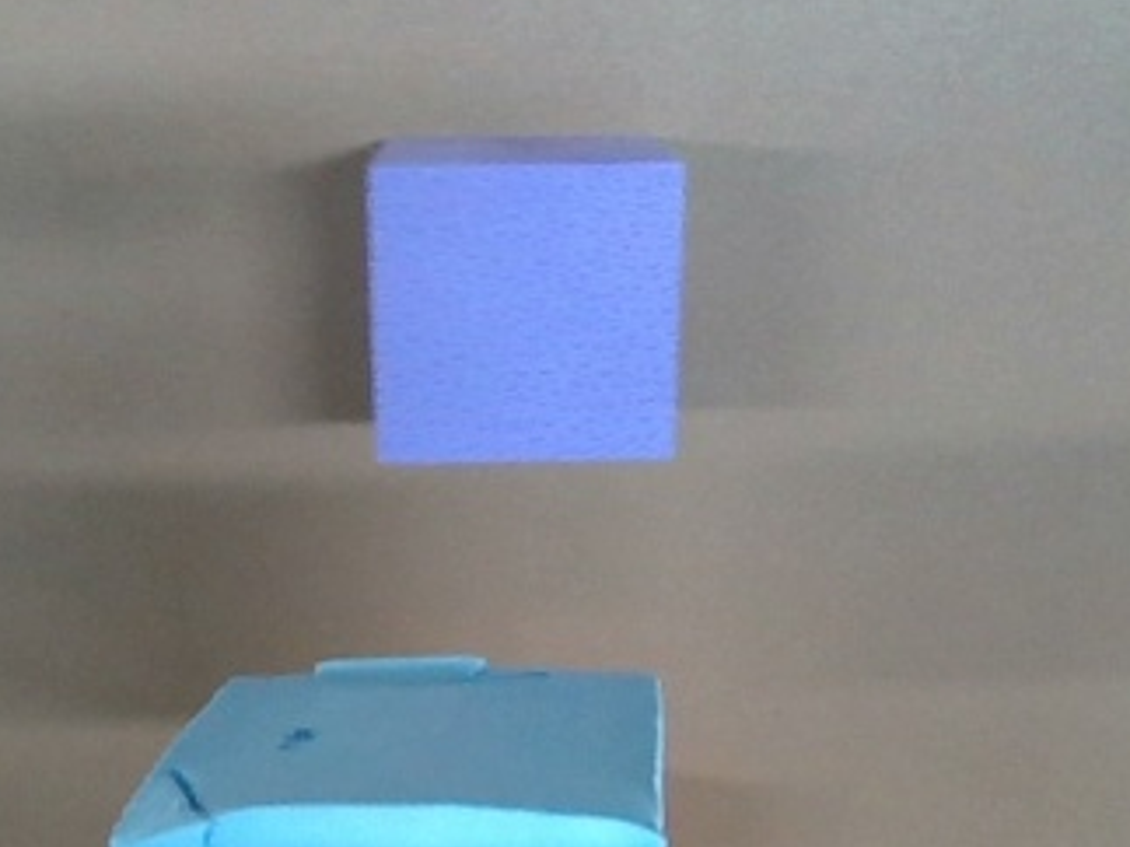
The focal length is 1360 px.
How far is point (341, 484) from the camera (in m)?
0.34
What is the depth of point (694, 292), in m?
0.32
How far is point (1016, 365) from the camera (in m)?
0.33
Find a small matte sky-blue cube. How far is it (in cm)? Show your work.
Pixel: (526, 260)
Endpoints: (372, 301), (680, 301)
Span in pixels = 680 - 372 = 308 px
Actual span ~ 6.0 cm
Depth = focal length * actual span / span in pixels = 1360 * 6.0 / 308 = 26.5 cm
